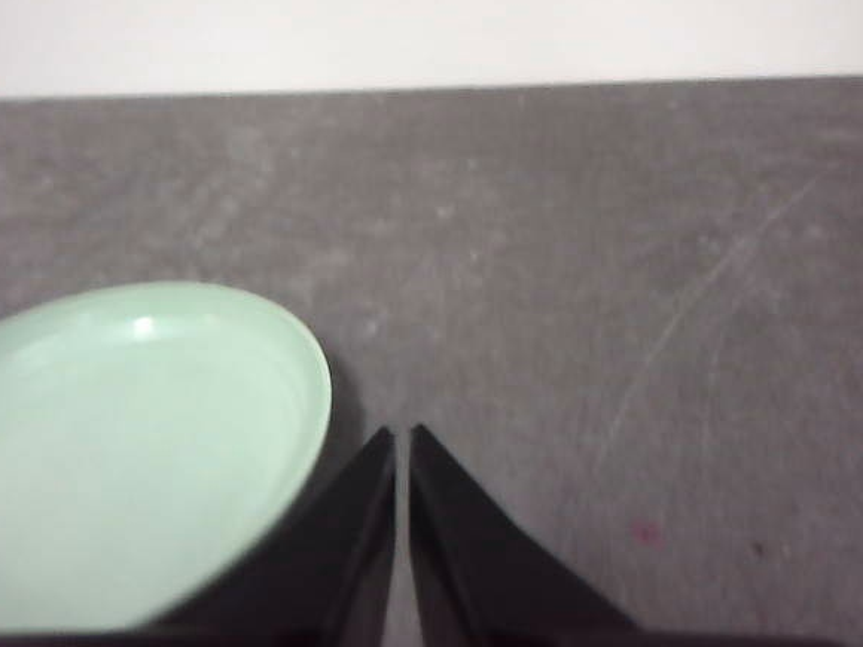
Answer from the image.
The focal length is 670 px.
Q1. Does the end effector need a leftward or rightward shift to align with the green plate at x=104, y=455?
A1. left

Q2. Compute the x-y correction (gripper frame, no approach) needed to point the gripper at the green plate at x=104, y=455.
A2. 12.9 cm left; 10.2 cm down

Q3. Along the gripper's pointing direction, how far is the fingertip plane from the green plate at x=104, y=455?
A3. 14.3 cm

